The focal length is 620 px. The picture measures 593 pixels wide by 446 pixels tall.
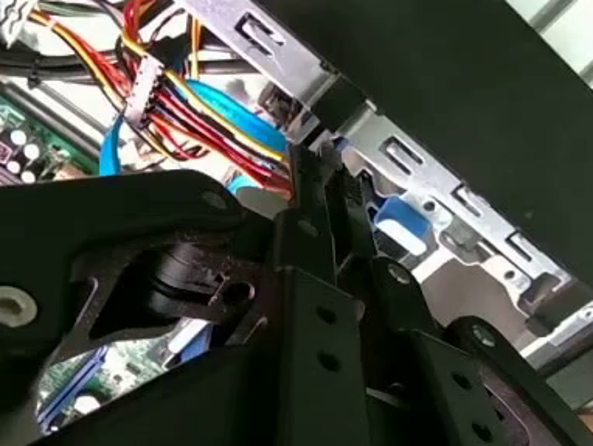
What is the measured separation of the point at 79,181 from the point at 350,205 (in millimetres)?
70

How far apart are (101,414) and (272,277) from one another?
0.042 m

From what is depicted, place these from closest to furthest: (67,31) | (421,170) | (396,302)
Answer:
(396,302) → (421,170) → (67,31)

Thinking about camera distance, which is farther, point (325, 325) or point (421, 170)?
point (421, 170)

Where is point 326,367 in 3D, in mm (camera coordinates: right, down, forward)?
(4, 20, 86)

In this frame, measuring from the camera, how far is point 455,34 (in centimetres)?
14.0

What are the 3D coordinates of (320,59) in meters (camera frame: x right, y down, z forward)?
(0.006, -0.038, 0.146)

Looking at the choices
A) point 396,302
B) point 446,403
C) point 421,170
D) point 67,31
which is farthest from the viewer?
point 67,31

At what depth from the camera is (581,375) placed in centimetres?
18.9

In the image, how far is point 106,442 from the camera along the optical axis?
0.212 ft

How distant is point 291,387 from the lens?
2.96 inches

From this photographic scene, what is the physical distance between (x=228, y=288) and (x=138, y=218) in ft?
0.082

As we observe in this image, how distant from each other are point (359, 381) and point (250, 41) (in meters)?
0.090

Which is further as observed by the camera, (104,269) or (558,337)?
(558,337)

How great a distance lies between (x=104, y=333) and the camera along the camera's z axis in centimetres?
10.0

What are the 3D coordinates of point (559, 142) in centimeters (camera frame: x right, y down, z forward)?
(6.4, -2.0, 15.3)

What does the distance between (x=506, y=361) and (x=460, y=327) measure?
0.011 meters

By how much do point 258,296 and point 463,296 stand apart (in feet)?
0.598

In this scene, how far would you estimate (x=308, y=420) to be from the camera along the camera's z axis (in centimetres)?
7.1

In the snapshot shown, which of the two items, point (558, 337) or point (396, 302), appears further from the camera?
point (558, 337)

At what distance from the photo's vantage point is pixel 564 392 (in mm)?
192

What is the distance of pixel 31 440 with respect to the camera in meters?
0.070

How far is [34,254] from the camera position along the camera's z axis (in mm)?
79
